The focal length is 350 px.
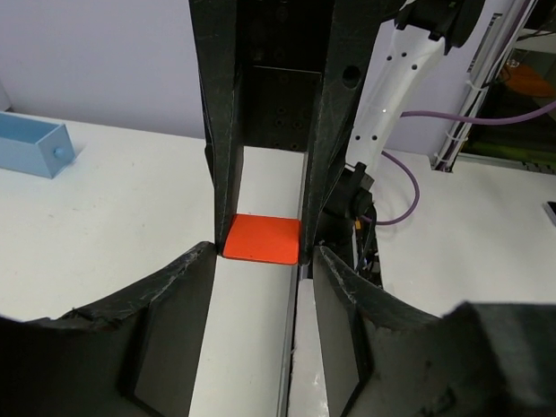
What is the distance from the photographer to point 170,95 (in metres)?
0.760

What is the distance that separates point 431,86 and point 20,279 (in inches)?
30.04

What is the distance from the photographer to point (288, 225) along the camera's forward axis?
0.157 meters

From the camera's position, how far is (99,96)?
0.778 metres

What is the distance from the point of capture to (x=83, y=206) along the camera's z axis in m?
0.586

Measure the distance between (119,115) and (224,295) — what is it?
54.3 centimetres

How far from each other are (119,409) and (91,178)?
66.0 centimetres

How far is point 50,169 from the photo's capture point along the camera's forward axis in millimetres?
620

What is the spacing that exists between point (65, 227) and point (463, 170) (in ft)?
2.598

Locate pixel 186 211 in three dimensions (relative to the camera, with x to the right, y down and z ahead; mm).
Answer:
(-155, 5, 601)

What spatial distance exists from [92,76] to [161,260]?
0.482 m

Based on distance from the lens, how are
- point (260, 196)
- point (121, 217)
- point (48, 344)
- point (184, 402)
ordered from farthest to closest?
point (260, 196), point (121, 217), point (184, 402), point (48, 344)

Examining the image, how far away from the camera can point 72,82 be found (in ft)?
2.504

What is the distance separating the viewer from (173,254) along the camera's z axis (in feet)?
1.740

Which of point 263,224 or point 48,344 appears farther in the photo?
point 263,224

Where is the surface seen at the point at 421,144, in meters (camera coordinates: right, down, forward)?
(0.319, -0.142, 0.785)

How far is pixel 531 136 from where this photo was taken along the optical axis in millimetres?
2719

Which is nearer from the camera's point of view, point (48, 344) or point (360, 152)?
point (48, 344)

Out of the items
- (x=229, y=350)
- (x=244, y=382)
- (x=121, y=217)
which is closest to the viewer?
(x=244, y=382)

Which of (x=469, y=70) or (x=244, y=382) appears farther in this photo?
(x=469, y=70)

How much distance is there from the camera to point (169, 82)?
741 mm

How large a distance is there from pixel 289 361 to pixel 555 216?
606mm

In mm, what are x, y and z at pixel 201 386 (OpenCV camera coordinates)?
(-87, 202, 394)
